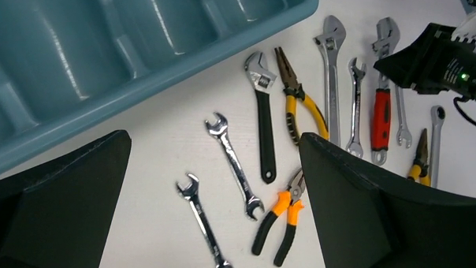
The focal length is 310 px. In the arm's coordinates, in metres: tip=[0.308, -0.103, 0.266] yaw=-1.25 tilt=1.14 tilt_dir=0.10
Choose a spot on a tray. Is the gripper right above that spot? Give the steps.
Tray: pixel (213, 60)
Where the gripper would land: (133, 155)
Gap right in the picture ≈ 0.061 m
Gap up in the picture ≈ 0.099 m
Picture right, in the arm's axes = (cos(yaw), sin(yaw)) = (cos(-1.25), sin(-1.25)) = (0.315, -0.949)
Picture up, in the arm's axes = (-sin(yaw), cos(yaw)) = (0.949, 0.315)
Move = gap right * picture right + gap up * picture up = 0.061 * (0.315, -0.949) + 0.099 * (0.949, 0.315) = (0.113, -0.027) m
New position = tip + move = (0.308, -0.103) + (0.113, -0.027) = (0.421, -0.130) m
Length of the move = sqrt(0.113^2 + (-0.027)^2) = 0.116 m
Lined up (within 0.02 m)? 0.116 >= 0.02, so no
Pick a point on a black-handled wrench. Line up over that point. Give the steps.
Black-handled wrench: pixel (265, 129)
Where the gripper would land: (133, 155)
Gap right in the picture ≈ 0.180 m
Gap up in the picture ≈ 0.040 m
Picture right, in the arm's axes = (cos(yaw), sin(yaw)) = (cos(-1.25), sin(-1.25)) = (0.315, -0.949)
Picture up, in the arm's axes = (-sin(yaw), cos(yaw)) = (0.949, 0.315)
Move = gap right * picture right + gap up * picture up = 0.180 * (0.315, -0.949) + 0.040 * (0.949, 0.315) = (0.095, -0.158) m
New position = tip + move = (0.308, -0.103) + (0.095, -0.158) = (0.403, -0.261) m
Length of the move = sqrt(0.095^2 + (-0.158)^2) = 0.184 m
Lined up already (within 0.02 m)? 0.184 >= 0.02, so no
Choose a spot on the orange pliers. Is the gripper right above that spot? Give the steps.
Orange pliers: pixel (281, 202)
Where the gripper would land: (133, 155)
Gap right in the picture ≈ 0.203 m
Gap up in the picture ≈ -0.061 m
Picture right, in the arm's axes = (cos(yaw), sin(yaw)) = (cos(-1.25), sin(-1.25)) = (0.315, -0.949)
Picture up, in the arm's axes = (-sin(yaw), cos(yaw)) = (0.949, 0.315)
Move = gap right * picture right + gap up * picture up = 0.203 * (0.315, -0.949) + (-0.061) * (0.949, 0.315) = (0.006, -0.212) m
New position = tip + move = (0.308, -0.103) + (0.006, -0.212) = (0.314, -0.315) m
Length of the move = sqrt(0.006^2 + (-0.212)^2) = 0.212 m
Lined up (within 0.02 m)? 0.212 >= 0.02, so no
